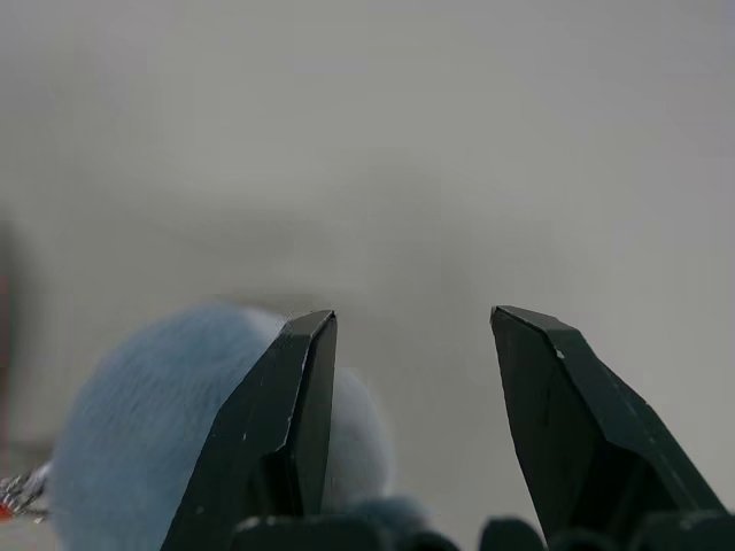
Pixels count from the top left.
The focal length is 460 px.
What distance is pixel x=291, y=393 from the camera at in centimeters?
approx. 6.8 centimeters
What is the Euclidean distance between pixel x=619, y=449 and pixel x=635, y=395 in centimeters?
approx. 1.0 centimeters
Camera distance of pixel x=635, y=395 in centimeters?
approx. 6.6 centimeters
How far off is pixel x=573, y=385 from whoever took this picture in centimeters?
approx. 6.7 centimeters
